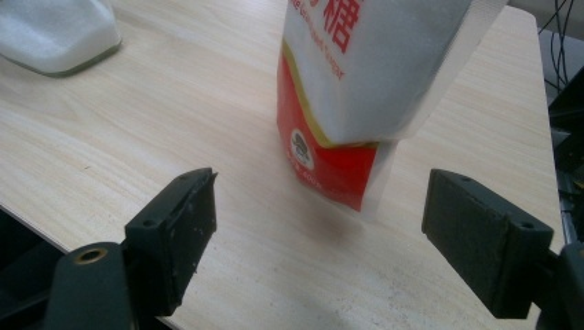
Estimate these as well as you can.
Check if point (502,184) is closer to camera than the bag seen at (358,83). No.
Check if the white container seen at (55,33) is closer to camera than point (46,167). No.
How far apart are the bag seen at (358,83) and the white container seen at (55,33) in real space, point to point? 230 mm.
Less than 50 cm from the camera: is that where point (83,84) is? Yes.
